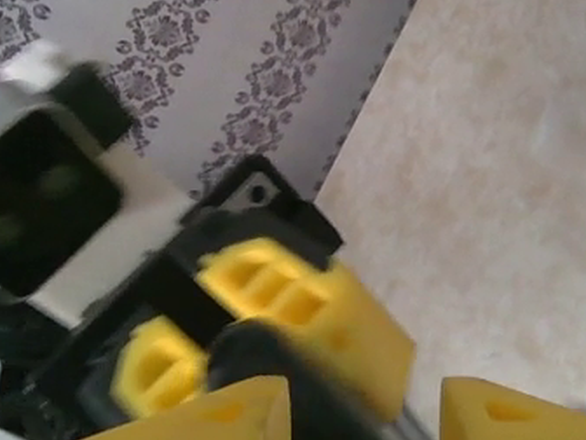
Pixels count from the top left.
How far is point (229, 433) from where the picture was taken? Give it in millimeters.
77 millimeters
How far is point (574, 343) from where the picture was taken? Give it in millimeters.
425 millimeters
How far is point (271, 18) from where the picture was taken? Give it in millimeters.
710 millimeters
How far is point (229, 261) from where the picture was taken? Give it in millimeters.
185 millimeters
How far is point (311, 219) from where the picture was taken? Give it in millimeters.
229 millimeters
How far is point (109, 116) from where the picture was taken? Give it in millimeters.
191 millimeters
